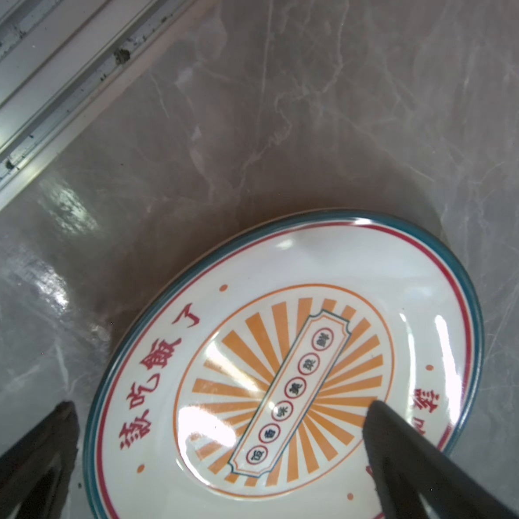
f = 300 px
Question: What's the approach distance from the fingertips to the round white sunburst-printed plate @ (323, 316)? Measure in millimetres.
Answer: 50 millimetres in the pointing direction.

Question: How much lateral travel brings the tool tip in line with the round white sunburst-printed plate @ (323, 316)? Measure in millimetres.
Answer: Roughly 47 millimetres right.

